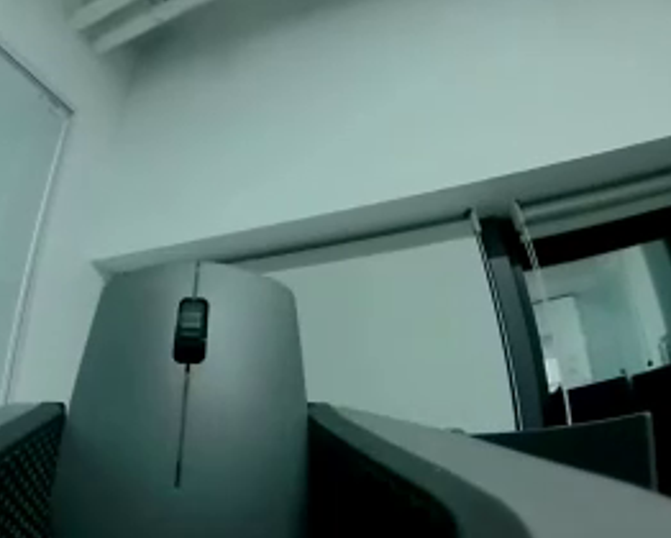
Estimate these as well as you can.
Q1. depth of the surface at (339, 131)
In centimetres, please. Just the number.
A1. 123.7

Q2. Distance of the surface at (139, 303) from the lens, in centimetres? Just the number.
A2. 8.2

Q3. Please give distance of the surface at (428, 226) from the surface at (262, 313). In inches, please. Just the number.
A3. 46.9

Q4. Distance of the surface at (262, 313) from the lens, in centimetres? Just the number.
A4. 9.4

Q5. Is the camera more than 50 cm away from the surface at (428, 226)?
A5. Yes

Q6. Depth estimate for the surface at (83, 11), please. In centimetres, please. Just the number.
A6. 118.2

